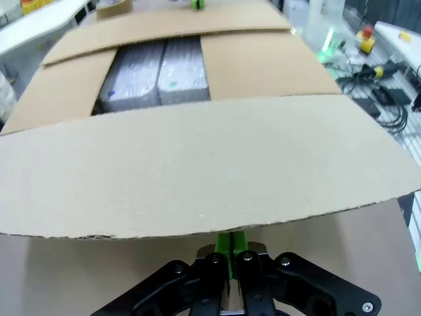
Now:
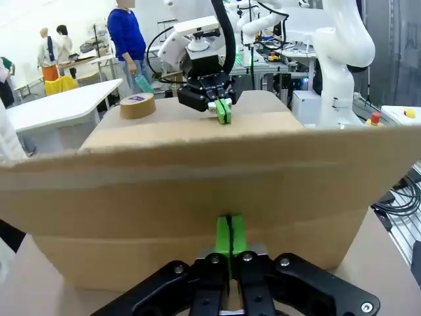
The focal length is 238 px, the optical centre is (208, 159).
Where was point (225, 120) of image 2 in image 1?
[197, 4]
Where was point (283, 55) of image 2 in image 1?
out of view
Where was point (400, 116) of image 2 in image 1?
[393, 38]
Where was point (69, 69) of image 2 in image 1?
out of view
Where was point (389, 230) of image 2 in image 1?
hidden
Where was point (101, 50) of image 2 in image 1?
out of view
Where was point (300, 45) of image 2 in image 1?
out of view
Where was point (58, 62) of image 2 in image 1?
out of view
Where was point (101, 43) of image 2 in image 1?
out of view
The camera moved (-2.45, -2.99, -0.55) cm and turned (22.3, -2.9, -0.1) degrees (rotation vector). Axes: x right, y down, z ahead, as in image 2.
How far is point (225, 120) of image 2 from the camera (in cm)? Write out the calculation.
In image 1: (197, 4)
Lens distortion: too large to triangulate
Depth ≈ 36.3 cm
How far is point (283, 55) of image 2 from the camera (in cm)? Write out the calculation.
In image 1: out of view, so can't triangulate
Depth ≈ 205.0 cm
